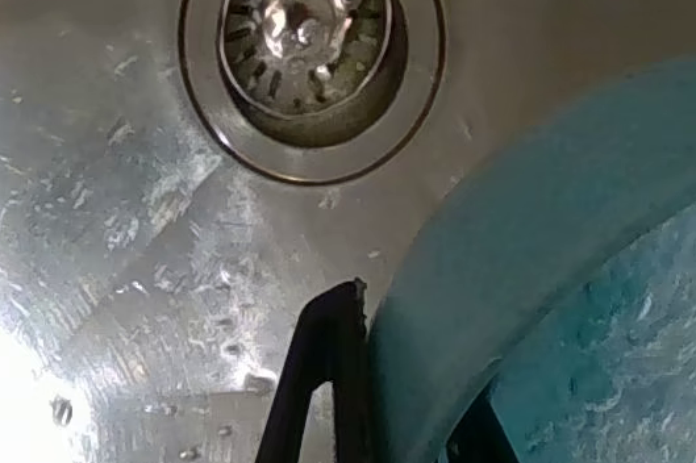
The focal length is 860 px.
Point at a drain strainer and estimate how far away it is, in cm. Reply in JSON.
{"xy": [309, 34], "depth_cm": 36.2}
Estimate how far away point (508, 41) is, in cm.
38.2
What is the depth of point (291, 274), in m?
0.384
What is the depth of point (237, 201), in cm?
37.1
